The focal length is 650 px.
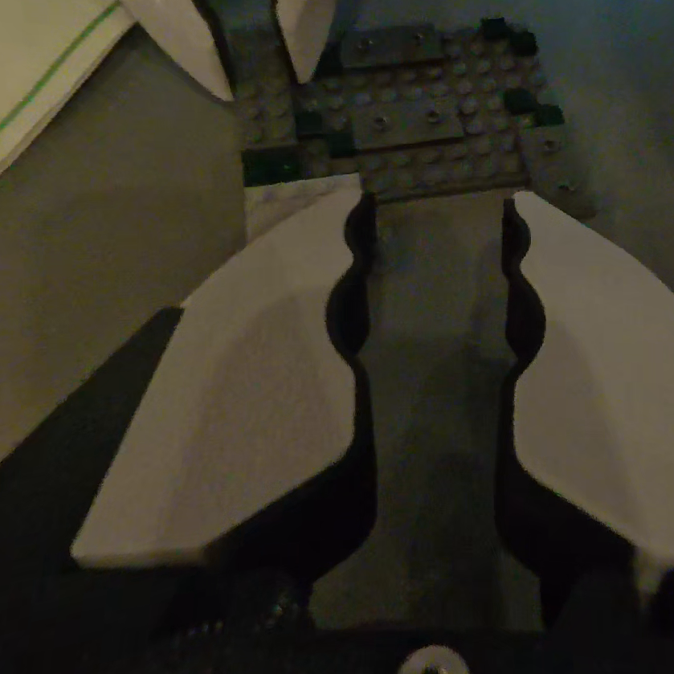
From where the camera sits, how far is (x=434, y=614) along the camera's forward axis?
0.148 metres

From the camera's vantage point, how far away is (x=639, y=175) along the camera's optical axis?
0.180 meters

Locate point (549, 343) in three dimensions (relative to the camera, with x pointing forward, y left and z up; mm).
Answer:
(85, -29, 0)

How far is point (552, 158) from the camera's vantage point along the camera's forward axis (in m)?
0.180

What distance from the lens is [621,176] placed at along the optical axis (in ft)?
0.592

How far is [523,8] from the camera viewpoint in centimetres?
20.9

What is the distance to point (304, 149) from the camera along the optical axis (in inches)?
7.46

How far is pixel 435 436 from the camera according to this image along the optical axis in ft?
0.526

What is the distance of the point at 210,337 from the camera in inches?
3.66

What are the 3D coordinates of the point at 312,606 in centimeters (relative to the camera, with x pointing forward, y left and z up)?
(15.1, 0.3, -5.6)

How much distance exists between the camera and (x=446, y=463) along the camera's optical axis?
0.519 feet

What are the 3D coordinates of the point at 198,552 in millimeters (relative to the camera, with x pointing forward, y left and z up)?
(69, 12, -20)
